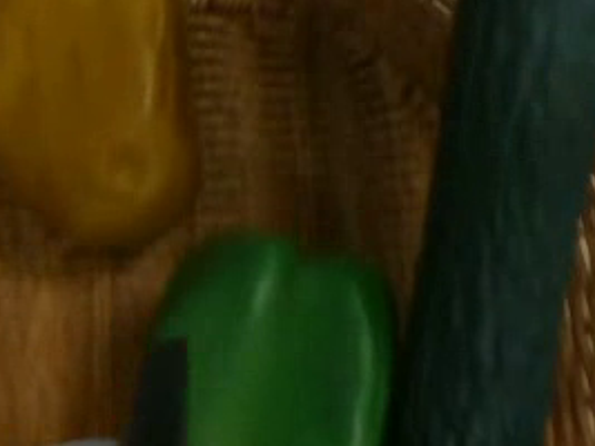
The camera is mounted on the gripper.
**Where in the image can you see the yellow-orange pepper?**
(81, 83)

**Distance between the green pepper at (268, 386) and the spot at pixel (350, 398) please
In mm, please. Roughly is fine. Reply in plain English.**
~19 millimetres

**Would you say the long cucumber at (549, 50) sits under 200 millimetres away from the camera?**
no

